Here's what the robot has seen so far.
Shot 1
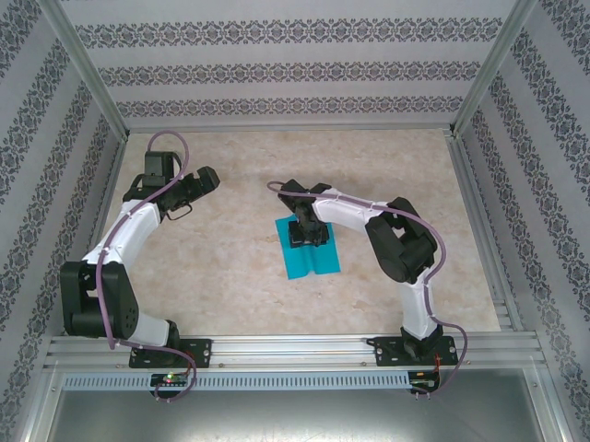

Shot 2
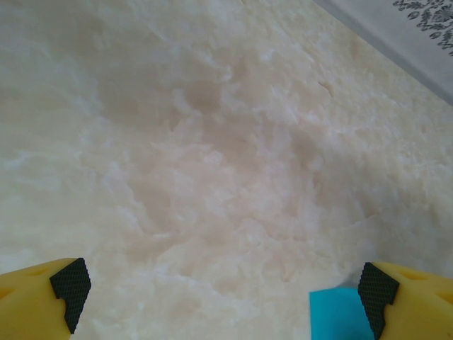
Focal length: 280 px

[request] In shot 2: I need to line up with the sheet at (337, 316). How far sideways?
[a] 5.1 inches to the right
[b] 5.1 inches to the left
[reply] a
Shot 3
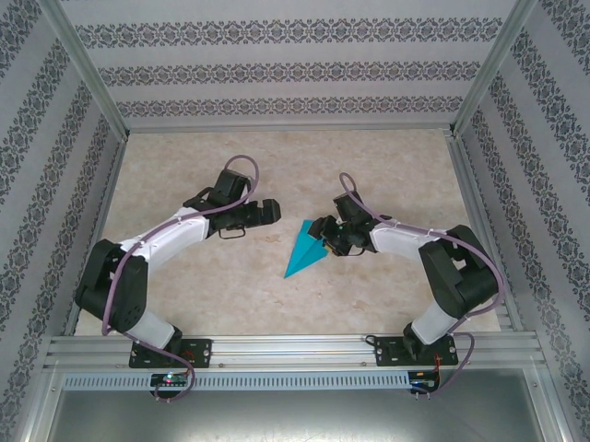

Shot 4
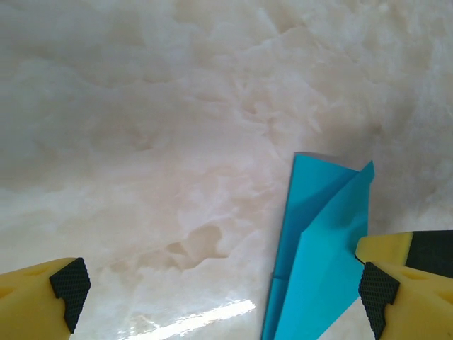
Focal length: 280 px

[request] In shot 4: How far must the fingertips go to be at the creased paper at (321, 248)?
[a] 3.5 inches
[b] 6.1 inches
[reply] b
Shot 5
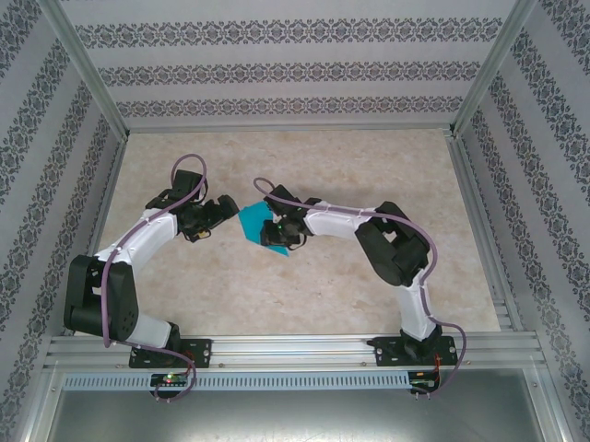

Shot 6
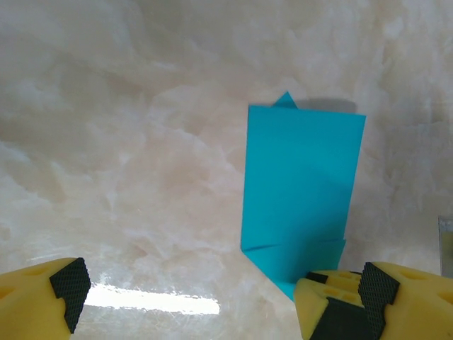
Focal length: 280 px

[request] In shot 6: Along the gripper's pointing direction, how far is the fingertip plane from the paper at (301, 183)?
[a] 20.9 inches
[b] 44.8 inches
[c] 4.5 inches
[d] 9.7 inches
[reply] c
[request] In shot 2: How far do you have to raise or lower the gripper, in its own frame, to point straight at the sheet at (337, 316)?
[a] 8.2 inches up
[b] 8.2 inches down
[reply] b
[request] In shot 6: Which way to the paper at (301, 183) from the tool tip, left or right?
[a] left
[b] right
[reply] b
